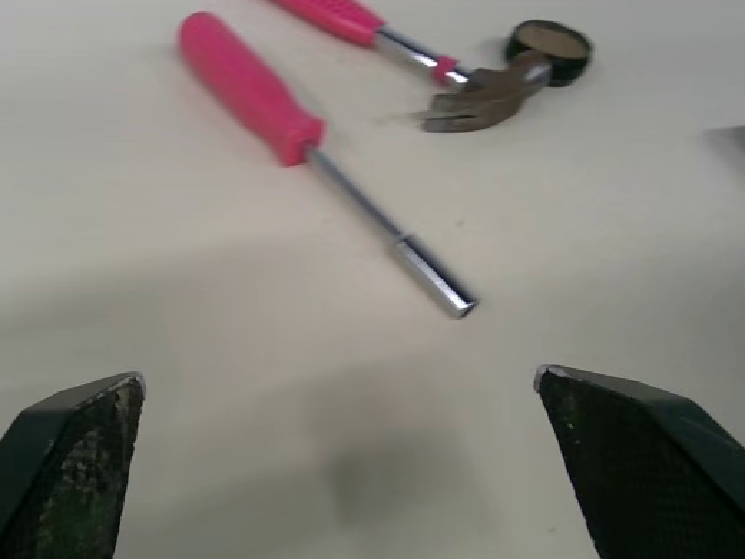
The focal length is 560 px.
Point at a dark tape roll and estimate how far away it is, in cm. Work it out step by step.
Location: (565, 45)
Opposite edges: (514, 29), (583, 70)
Size in the image = sqrt((583 - 514)**2 + (70 - 29)**2) = 80 px
True size ~ 3.7 cm
Depth = focal length * true size / size in the image = 560 * 3.7 / 80 = 25.9 cm
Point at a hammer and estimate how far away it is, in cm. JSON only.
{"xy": [484, 95], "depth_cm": 21.8}
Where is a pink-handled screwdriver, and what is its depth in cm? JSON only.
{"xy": [224, 62], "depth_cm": 20.2}
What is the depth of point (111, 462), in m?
0.084
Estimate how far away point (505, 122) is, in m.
0.223
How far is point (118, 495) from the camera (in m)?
0.086
